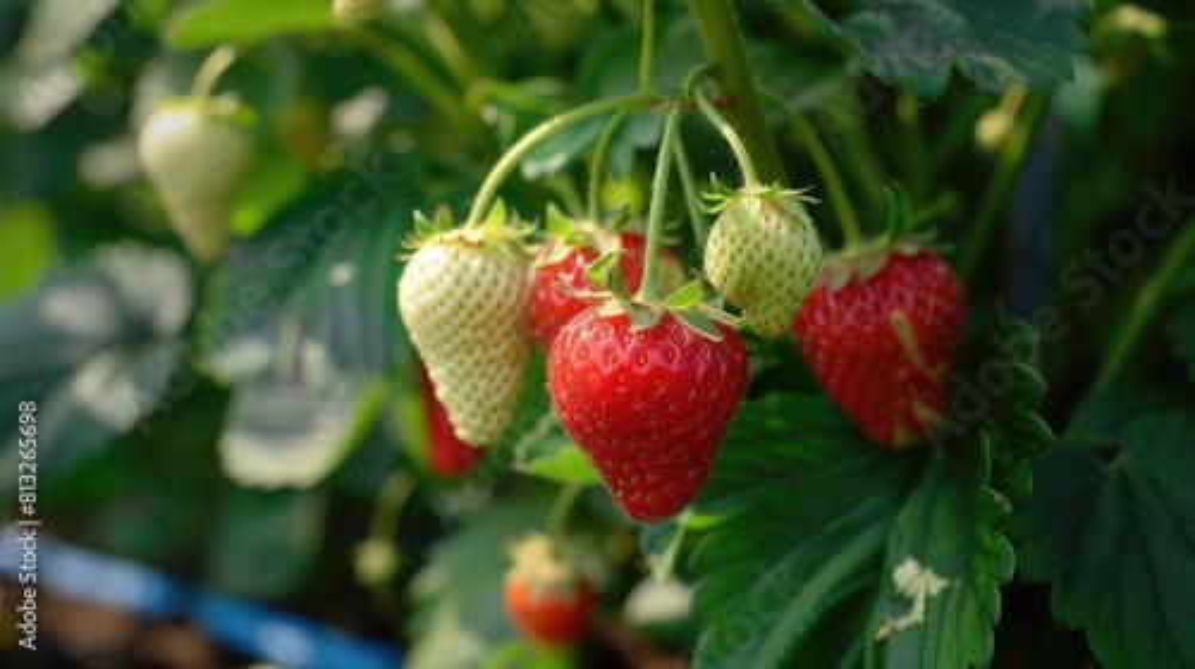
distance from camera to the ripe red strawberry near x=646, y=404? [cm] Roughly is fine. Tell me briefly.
Around 37 cm.

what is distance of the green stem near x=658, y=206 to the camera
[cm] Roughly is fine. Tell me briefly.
Roughly 36 cm from the viewpoint.

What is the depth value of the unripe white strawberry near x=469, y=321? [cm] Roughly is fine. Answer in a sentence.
That's 40 cm.

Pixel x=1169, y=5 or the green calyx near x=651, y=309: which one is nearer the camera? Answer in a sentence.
The green calyx near x=651, y=309 is closest.

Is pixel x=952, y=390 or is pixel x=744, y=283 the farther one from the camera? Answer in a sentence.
Pixel x=952, y=390 is the farther one.

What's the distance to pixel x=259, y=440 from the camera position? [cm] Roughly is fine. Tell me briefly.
59 cm from the camera.

